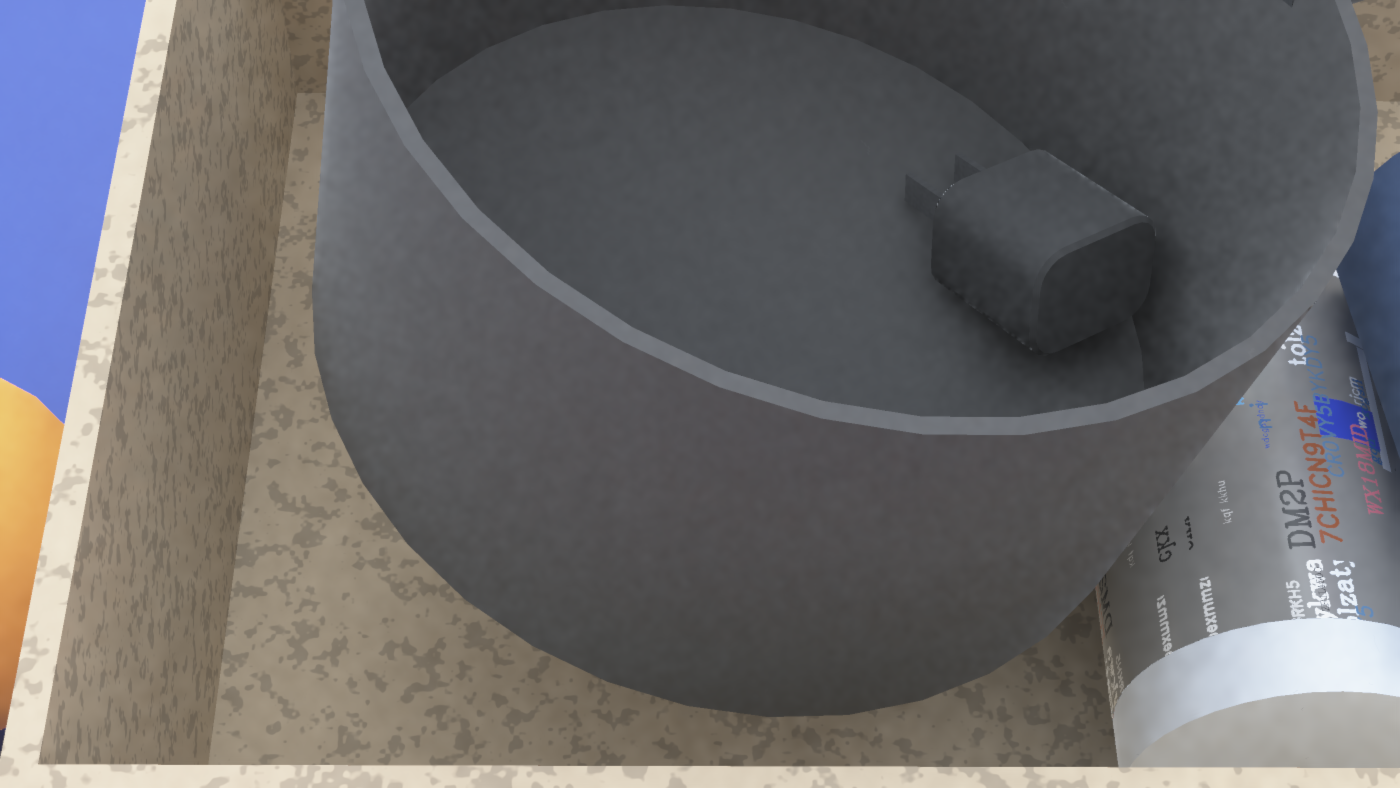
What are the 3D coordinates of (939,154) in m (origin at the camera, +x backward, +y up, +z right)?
(-0.482, 0.049, 0.049)

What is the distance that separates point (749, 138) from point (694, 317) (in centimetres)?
4.8

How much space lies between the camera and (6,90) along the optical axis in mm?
588

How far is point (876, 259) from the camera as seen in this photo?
1.518 ft

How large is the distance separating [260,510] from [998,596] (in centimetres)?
19.3

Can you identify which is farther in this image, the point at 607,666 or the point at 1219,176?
the point at 1219,176

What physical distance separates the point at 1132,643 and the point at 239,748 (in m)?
0.180

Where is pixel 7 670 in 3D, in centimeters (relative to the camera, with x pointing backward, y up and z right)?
(-44.2, -5.2, -13.0)

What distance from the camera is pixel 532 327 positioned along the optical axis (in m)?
0.336

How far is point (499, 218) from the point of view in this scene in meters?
0.449

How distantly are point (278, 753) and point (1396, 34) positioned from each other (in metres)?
0.316

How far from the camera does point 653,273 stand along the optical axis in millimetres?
449

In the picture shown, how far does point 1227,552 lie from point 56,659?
0.211m

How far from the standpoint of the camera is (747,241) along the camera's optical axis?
458 millimetres

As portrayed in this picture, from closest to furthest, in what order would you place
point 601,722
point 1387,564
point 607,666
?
point 607,666
point 1387,564
point 601,722

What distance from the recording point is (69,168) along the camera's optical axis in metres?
0.573

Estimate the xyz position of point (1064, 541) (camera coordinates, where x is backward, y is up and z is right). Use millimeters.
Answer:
(-374, -23, 58)

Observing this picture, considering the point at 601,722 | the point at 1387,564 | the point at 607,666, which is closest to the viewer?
the point at 607,666

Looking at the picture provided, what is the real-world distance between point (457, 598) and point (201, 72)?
122mm

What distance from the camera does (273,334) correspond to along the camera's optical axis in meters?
0.540

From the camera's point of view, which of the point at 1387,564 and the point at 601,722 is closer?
the point at 1387,564

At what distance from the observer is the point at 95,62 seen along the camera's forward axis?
1.951ft

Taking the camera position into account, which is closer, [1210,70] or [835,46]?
[1210,70]
